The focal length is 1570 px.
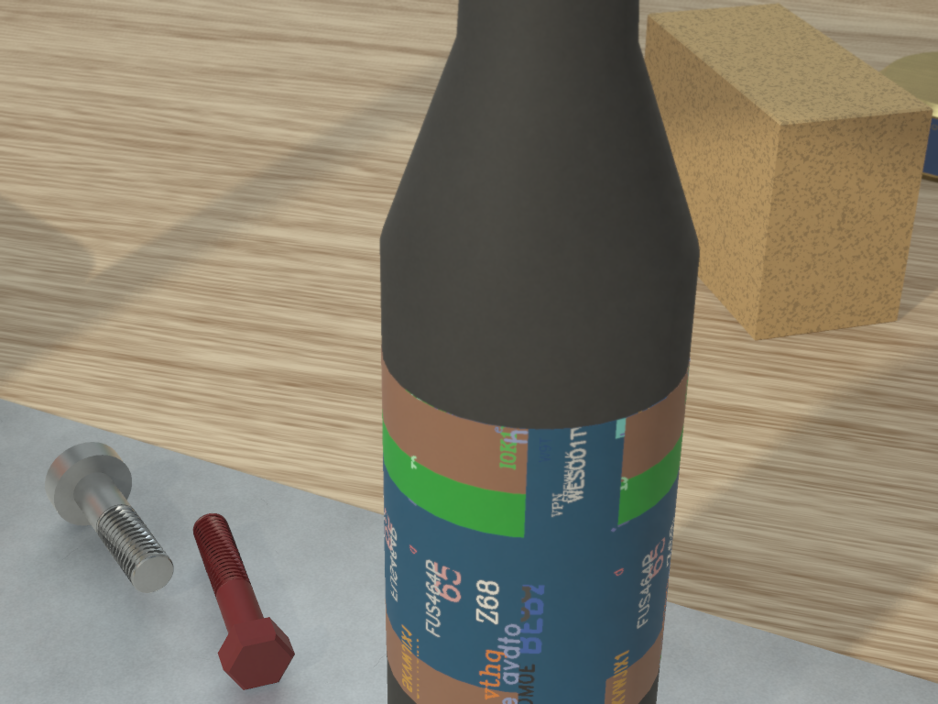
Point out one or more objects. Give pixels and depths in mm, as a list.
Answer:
- bolt (240, 610): 395 mm

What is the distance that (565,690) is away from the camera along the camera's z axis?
31.3cm

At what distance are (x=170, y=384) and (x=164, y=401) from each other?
0.035ft

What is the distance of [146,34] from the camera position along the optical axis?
84.1cm

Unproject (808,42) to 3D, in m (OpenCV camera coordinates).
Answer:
(0.127, -0.116, 0.589)

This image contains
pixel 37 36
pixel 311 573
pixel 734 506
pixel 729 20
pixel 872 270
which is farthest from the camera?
pixel 37 36

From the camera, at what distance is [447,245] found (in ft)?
0.894

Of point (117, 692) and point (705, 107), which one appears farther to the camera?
point (705, 107)

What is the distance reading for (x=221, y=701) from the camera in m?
0.384

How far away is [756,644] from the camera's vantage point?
405mm

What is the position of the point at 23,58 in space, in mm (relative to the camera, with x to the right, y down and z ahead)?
(-229, -151, 806)

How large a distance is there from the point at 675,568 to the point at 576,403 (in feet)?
0.594

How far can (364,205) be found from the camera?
0.656 meters

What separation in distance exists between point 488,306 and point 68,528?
21.8 centimetres

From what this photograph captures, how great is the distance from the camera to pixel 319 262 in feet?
2.003

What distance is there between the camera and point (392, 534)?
0.315 metres

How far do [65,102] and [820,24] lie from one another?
0.411m

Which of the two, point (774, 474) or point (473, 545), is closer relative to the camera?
point (473, 545)
